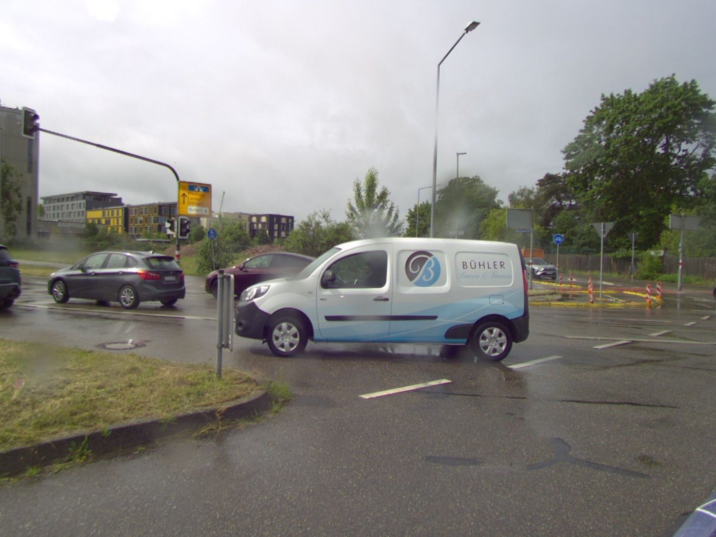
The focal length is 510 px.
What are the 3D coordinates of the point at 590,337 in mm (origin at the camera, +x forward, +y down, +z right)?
(10535, 1283, 4495)

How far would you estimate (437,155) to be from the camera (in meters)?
22.2

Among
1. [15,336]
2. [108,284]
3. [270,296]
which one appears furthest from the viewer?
[108,284]

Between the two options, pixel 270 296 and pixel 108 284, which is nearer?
pixel 270 296

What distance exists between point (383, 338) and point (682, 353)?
5160mm

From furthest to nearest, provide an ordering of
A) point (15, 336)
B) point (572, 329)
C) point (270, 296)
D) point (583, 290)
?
point (583, 290), point (572, 329), point (15, 336), point (270, 296)

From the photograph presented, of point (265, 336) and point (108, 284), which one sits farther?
point (108, 284)

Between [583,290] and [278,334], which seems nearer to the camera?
[278,334]

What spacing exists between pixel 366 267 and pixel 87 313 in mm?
7883

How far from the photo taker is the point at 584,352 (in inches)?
347

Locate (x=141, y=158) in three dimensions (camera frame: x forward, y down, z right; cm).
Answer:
(2057, -448, -911)

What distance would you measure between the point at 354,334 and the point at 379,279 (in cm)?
90

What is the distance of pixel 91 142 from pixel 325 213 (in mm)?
14042

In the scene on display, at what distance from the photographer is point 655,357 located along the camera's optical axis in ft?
27.8

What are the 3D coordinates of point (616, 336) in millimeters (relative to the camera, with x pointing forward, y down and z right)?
(10889, 1303, 5140)

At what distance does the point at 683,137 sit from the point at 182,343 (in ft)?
224

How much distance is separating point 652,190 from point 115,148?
64.1 meters

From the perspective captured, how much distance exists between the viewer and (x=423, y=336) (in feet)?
25.7

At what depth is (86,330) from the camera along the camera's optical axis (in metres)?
9.10

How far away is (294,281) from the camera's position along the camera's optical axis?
24.7ft

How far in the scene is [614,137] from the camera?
55.9 metres

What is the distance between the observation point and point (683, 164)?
5708 centimetres

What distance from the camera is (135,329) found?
9.53 m
